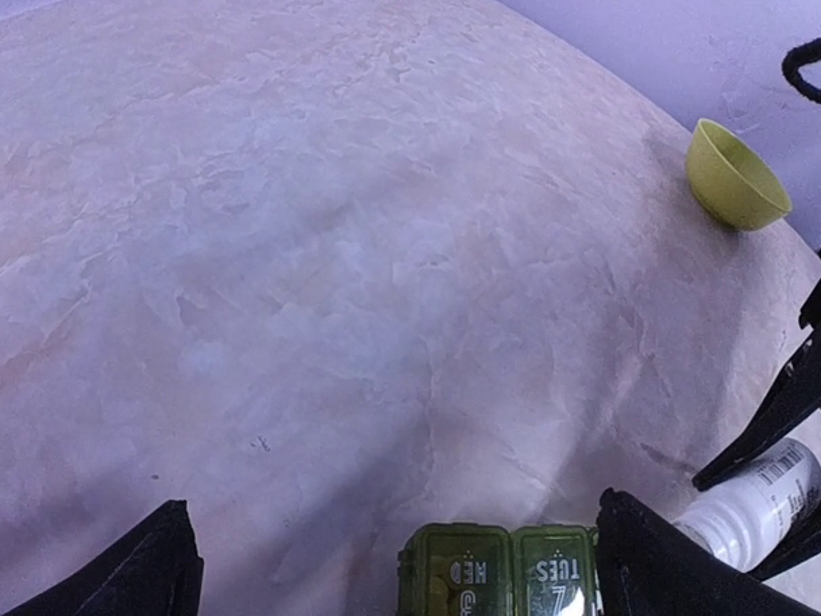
1. Swinging the camera left or right would put the lime-green bowl at (732,183) farther from the centre of view. Which is it?
Left.
2. If I widen the canvas only on the side where the white bottle at (744,515) lies relative to the gripper, do I extend the left or right edge?
Right.
3. If I push the lime-green bowl at (732,183) from its right side, will it move away from the centre or toward the centre of the photo?
Toward the centre.
